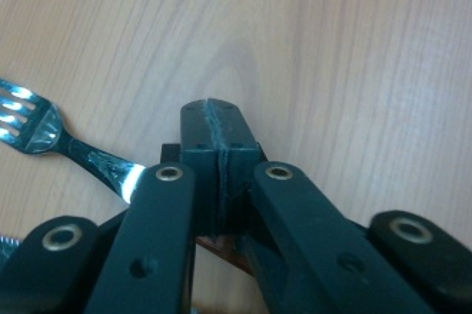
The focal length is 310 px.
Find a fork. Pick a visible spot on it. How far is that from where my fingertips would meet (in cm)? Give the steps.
Where the fingertips would meet: pixel (204, 133), depth ≈ 10.8 cm
Fork: pixel (19, 116), depth ≈ 13.1 cm
Forward = object depth − fingertip depth = 13.1 − 10.8 = 2.3 cm
Right of the fingertips ≈ -7.7 cm
Down from the fingertips ≈ -0.9 cm
Distance = √(forward² + right² + down²) = √(2.3² + (-7.7)² + (-0.9)²) = 8.1 cm
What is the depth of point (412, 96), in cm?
9.9
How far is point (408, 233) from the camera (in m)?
0.060
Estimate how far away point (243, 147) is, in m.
0.081
